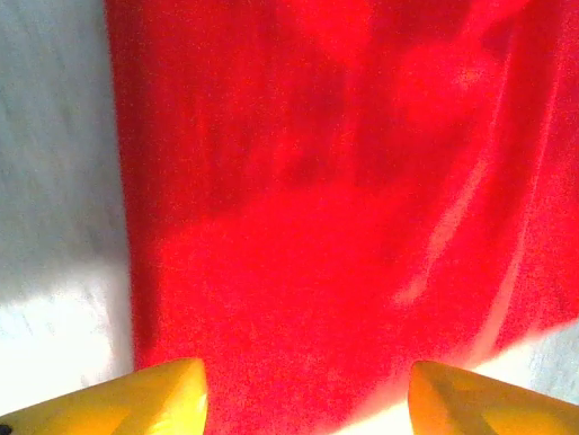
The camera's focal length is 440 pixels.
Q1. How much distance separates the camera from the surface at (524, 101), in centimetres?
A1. about 17.1 cm

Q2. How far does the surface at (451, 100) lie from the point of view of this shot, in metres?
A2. about 0.152 m

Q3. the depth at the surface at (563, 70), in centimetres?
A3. about 18.1 cm

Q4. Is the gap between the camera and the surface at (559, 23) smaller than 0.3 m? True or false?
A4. true

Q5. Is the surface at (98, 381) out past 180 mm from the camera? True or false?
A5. false

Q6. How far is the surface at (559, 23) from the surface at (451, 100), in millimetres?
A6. about 62 mm

